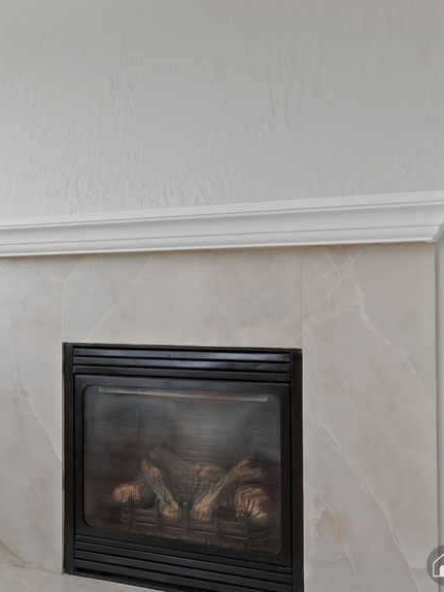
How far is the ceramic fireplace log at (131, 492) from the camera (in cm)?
214.1
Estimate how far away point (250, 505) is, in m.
1.99
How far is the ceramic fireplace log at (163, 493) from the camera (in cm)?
211.1
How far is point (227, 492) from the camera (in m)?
2.04
